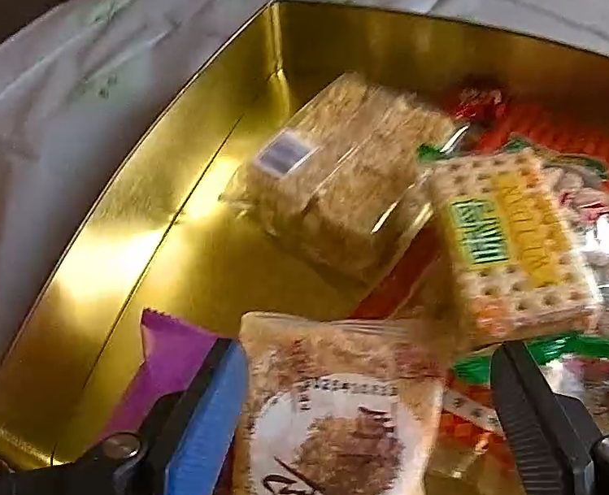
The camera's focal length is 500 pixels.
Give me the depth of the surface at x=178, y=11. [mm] Approx. 358 mm
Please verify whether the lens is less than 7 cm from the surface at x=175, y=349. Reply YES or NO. NO
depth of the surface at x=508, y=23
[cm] Approx. 32.8 cm
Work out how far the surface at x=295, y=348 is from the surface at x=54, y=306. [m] Approx. 0.086 m
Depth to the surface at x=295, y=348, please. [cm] Approx. 16.0 cm
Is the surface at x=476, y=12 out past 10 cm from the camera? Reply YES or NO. YES
